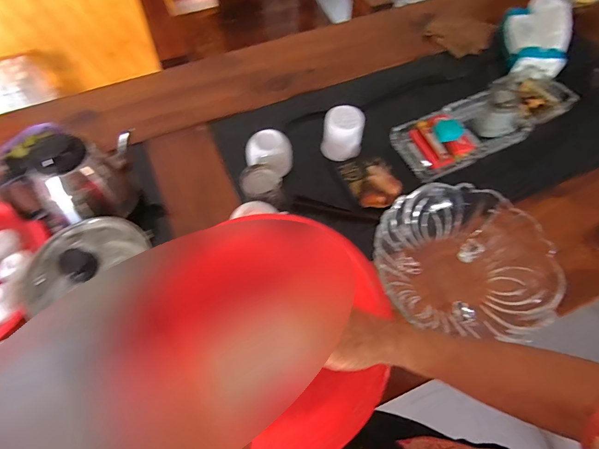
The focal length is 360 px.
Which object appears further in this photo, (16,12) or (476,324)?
(16,12)

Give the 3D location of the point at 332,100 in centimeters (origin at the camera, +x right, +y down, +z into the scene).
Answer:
(7.5, -28.3, 81.2)

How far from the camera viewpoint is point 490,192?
0.511 meters

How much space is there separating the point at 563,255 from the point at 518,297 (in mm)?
206

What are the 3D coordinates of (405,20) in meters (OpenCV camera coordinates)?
(0.247, -0.474, 0.827)

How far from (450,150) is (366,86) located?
0.278 meters

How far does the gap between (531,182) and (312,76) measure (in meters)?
0.732

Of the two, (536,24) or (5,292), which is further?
(536,24)

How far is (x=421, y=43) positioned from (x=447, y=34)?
0.060m

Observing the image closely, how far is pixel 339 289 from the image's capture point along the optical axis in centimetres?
47.3

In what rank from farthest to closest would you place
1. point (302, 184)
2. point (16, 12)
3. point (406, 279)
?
point (16, 12)
point (302, 184)
point (406, 279)

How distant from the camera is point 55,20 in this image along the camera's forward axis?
137.8 centimetres

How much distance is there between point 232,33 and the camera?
4.656 ft

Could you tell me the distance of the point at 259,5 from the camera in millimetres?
1363

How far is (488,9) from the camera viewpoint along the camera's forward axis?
0.929m

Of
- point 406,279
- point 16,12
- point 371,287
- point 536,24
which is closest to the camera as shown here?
point 371,287

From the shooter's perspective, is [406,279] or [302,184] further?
[302,184]

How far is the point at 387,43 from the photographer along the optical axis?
855 mm

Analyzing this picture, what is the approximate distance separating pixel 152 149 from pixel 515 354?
2.106 feet

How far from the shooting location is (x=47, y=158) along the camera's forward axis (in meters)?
0.491

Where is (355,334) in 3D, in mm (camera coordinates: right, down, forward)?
(46, 91, 295)

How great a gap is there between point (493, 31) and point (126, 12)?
4.379 feet

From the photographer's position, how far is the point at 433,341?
30.1 centimetres
